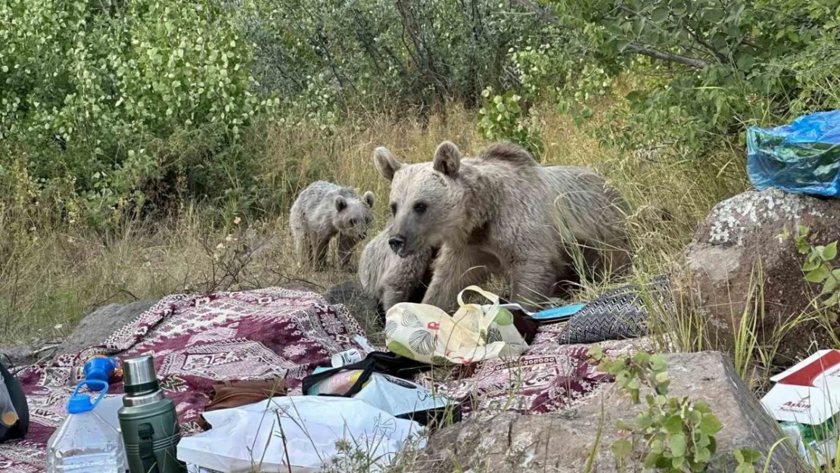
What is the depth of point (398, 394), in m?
3.426
